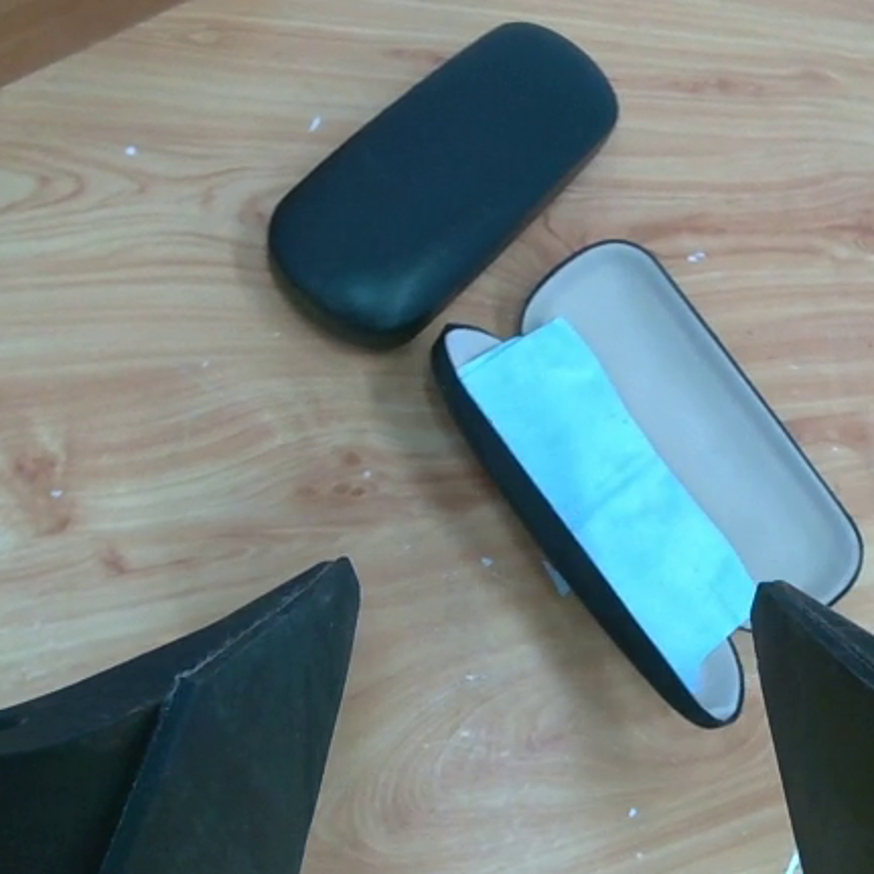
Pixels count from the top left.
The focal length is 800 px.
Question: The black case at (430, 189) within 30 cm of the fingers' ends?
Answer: Yep

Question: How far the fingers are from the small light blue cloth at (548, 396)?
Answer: 14.5 cm

